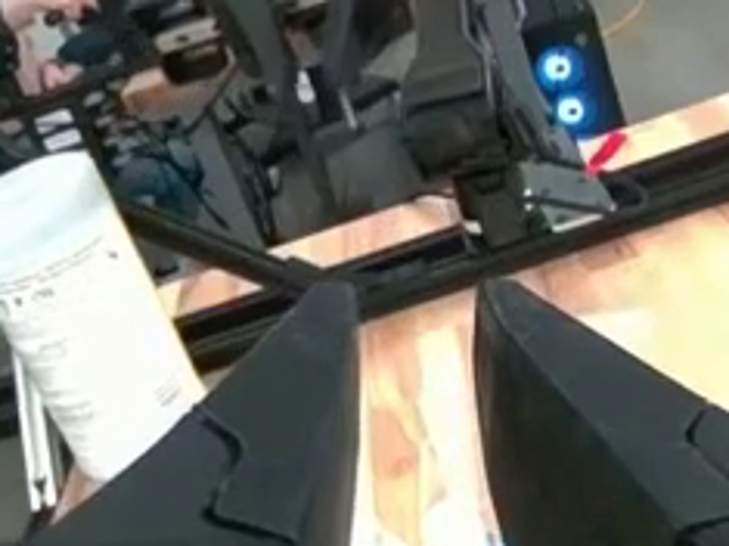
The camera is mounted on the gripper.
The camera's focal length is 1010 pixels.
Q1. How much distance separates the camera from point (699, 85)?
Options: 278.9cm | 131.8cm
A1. 278.9cm

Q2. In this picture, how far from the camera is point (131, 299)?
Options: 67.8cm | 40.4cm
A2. 67.8cm

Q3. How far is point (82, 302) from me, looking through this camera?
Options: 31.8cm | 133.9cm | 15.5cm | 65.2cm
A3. 65.2cm

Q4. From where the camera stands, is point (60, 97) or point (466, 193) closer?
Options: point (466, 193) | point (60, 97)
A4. point (466, 193)

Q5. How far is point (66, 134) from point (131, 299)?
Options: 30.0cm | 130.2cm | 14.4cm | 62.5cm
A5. 130.2cm

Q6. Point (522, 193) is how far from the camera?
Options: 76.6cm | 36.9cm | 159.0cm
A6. 76.6cm

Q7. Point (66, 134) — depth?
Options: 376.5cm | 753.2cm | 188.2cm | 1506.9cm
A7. 188.2cm

